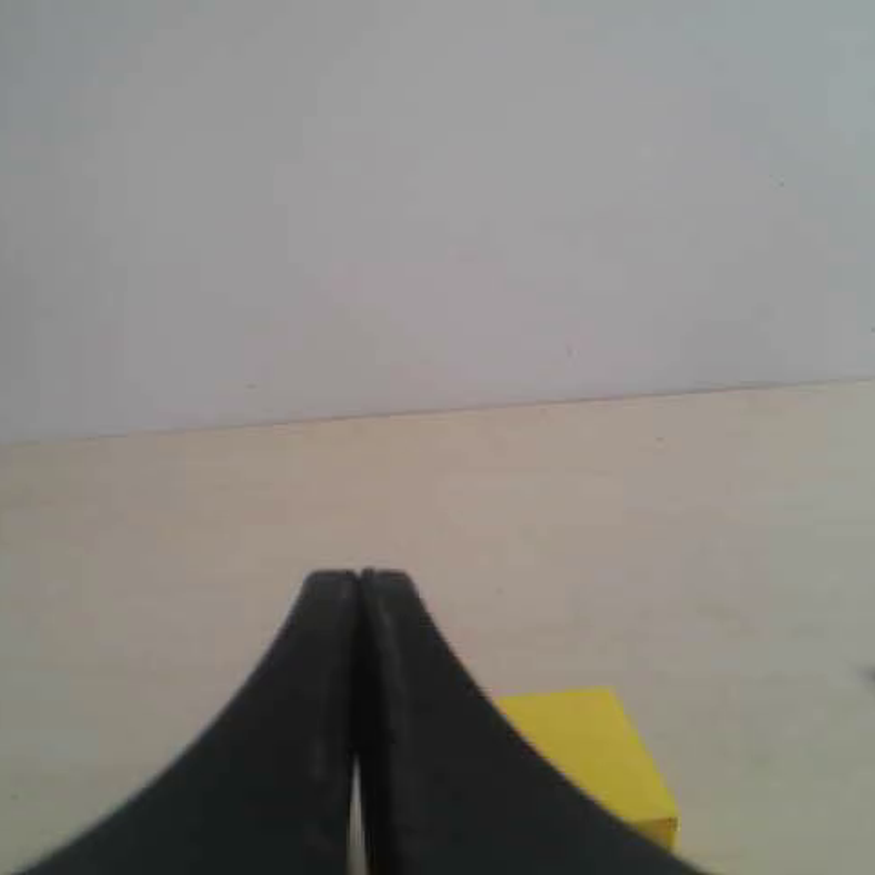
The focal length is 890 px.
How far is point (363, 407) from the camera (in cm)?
71.0
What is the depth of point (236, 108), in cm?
60.0
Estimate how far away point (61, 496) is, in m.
0.62
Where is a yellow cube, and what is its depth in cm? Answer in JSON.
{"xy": [600, 759], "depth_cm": 30.9}
